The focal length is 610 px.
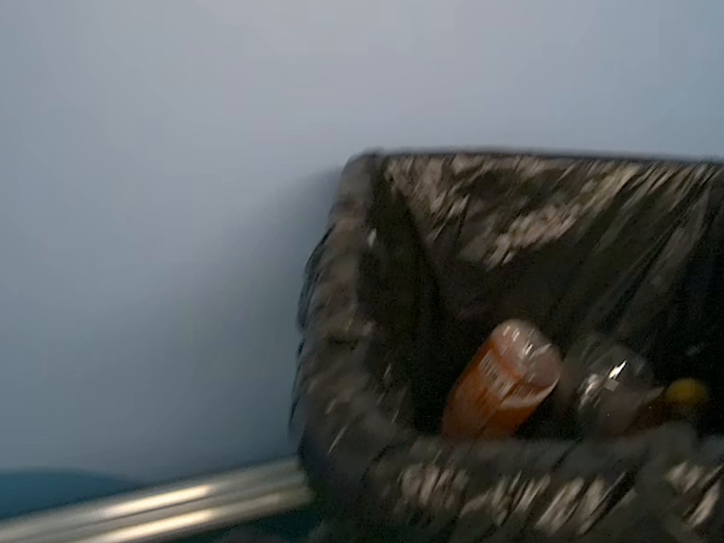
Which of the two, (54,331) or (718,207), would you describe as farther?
(54,331)

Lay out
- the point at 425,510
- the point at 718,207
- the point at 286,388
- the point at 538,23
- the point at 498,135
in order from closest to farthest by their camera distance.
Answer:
the point at 425,510
the point at 718,207
the point at 538,23
the point at 498,135
the point at 286,388

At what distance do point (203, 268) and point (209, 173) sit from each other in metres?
0.076

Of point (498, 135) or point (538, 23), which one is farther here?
point (498, 135)

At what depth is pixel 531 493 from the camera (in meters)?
0.187

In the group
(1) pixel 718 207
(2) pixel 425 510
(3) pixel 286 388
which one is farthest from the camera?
(3) pixel 286 388

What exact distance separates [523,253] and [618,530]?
277 millimetres

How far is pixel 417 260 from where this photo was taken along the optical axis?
440 millimetres

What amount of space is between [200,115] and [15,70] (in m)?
0.112

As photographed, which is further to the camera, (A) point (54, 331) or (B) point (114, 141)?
(A) point (54, 331)

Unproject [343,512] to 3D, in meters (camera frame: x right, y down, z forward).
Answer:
(-0.005, 0.072, 0.203)

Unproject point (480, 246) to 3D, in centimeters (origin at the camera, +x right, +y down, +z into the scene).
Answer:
(8.8, -1.7, 44.0)

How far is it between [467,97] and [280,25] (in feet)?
0.515

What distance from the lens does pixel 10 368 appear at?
503 millimetres

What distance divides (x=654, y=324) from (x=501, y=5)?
260 millimetres

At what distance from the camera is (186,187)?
466 millimetres

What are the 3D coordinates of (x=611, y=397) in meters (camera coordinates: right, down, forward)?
(0.177, 0.083, 0.422)

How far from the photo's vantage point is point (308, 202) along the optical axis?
1.633 ft

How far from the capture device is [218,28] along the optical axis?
16.42 inches

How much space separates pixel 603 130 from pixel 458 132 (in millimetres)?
145

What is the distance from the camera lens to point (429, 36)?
45.4 centimetres

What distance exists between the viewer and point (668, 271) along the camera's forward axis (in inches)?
17.44

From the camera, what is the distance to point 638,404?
16.39 inches
